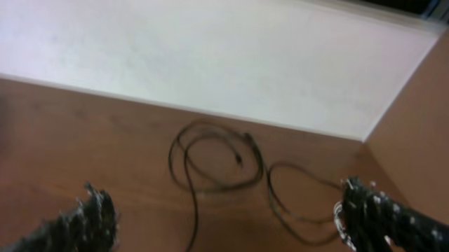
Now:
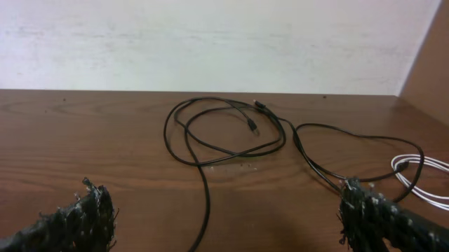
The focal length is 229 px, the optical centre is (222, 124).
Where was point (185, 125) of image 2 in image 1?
[185, 148]
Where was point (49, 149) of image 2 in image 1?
[75, 157]
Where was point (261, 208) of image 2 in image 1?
[233, 235]
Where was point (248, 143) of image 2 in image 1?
[233, 175]
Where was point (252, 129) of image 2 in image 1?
[238, 162]
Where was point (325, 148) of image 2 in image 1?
[290, 188]
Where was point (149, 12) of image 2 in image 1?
[169, 43]
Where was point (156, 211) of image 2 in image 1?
[159, 227]
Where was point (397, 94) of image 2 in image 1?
[363, 140]
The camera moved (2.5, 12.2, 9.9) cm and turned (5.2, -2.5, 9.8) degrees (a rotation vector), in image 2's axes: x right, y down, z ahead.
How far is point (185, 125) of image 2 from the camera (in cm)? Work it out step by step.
Same point in image 1: (185, 148)
Lens distortion: small
With the camera's turn undone = (185, 148) rotated by (-5.2, 2.5, -9.8) degrees = (201, 174)
Shift in y = 174 − 125 = 49 px
Pixels from centre = 174 − 124 = 50 px
Depth = (focal length × move down − pixels from centre × move ahead) ÷ shift = (229 × 12.2 − 50 × 9.9) ÷ 49 = (2793.8 − 495) ÷ 49 = 2298.8 ÷ 49 = 46.9 cm
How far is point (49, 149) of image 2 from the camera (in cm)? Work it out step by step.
Same point in image 1: (75, 157)
Lens distortion: small
With the camera's turn undone = (75, 157) rotated by (-5.2, 2.5, -9.8) degrees = (95, 201)
Shift in y = 201 − 149 = 52 px
Pixels from centre = 201 − 124 = 77 px
Depth = (focal length × move down − pixels from centre × move ahead) ÷ shift = (229 × 12.2 − 77 × 9.9) ÷ 52 = (2793.8 − 762.3) ÷ 52 = 2031.5 ÷ 52 = 39.1 cm
